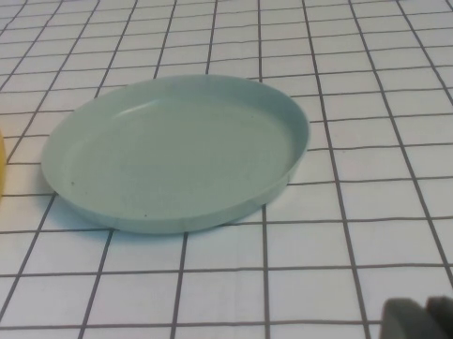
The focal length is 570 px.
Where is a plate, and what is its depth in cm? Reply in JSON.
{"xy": [175, 154], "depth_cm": 41.7}
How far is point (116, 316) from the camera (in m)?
0.306
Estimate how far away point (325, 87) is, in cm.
48.5
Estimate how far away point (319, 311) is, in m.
0.297
